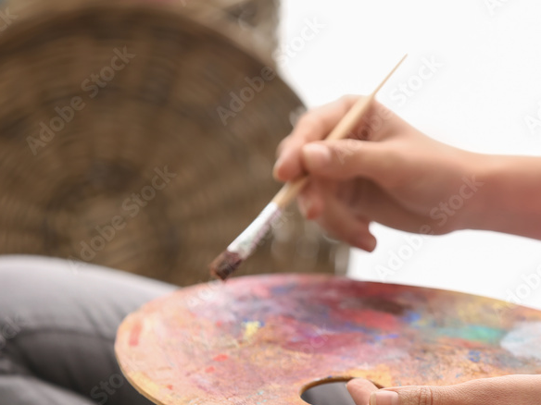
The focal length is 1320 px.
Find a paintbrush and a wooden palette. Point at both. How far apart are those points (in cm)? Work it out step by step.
Paintbrush: pixel (285, 195), depth ≈ 92.2 cm
Wooden palette: pixel (348, 337), depth ≈ 86.6 cm
Gap across the image ≈ 10.5 cm
Depth gap = 92.2 - 86.6 = 5.6 cm
Distance = sqrt(gap across the image^2 + depth gap^2) = sqrt(10.5^2 + 5.6^2) = 11.9 cm
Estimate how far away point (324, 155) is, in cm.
91.5
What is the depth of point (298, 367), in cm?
82.4
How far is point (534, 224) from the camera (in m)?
0.983
